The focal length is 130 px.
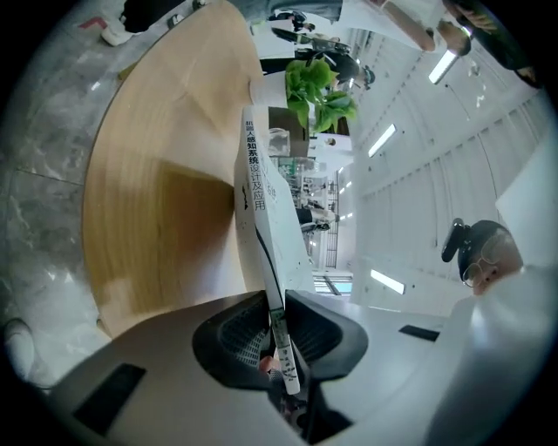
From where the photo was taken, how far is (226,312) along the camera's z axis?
0.067m

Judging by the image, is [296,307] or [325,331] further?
[296,307]

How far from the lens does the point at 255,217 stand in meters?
0.099

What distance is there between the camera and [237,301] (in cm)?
8.3

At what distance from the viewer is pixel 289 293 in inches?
3.71

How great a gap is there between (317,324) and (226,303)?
61 mm

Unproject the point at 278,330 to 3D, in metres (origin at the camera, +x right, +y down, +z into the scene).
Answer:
(-0.001, 0.089, 0.091)

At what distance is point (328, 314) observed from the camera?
64 millimetres

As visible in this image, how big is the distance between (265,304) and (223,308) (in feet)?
0.111

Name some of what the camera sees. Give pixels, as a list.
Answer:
- plant (312, 77)
- tabletop (157, 173)

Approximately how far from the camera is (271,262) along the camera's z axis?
0.096 metres

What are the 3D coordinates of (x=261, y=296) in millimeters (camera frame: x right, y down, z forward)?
(-14, 57, 94)

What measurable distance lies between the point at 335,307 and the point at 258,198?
95 mm

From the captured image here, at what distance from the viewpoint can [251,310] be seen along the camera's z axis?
0.078 metres

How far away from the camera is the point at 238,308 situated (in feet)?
0.240

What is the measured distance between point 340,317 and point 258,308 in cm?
5.6

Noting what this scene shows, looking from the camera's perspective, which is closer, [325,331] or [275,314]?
[325,331]

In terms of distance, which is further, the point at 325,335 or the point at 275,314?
the point at 275,314
